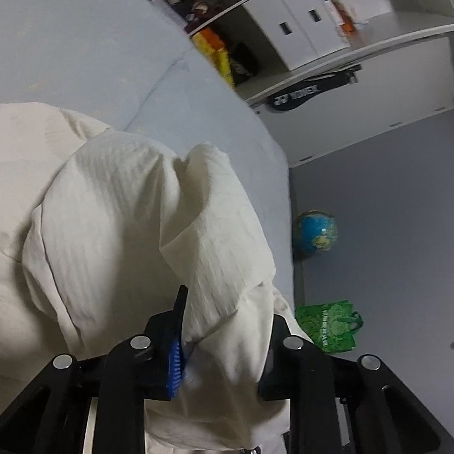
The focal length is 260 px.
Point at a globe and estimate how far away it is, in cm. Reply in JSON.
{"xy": [314, 230], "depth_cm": 150.3}
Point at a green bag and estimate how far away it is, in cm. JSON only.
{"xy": [330, 324], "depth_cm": 127.6}
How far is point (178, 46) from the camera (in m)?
0.61
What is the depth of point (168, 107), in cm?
49.1
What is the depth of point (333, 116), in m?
1.81
